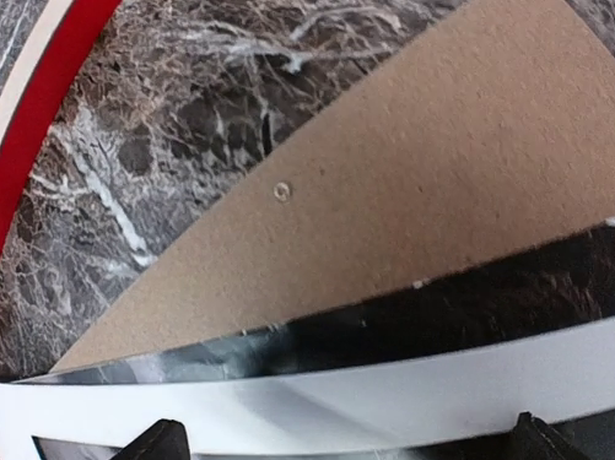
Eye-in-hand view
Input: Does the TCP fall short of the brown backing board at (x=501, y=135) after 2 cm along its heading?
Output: yes
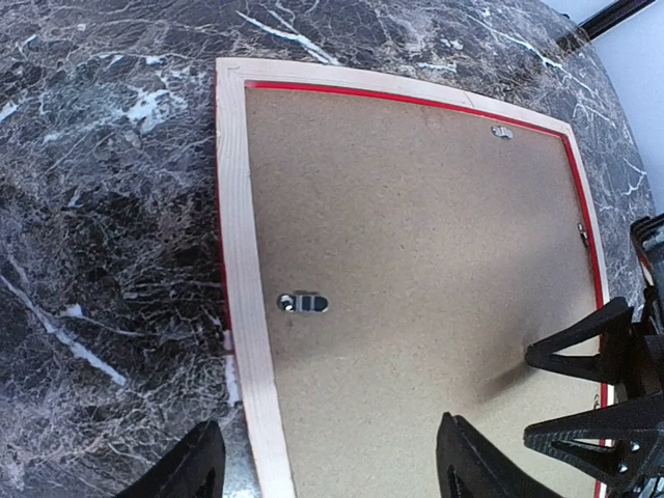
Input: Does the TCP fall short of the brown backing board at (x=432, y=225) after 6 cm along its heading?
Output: yes
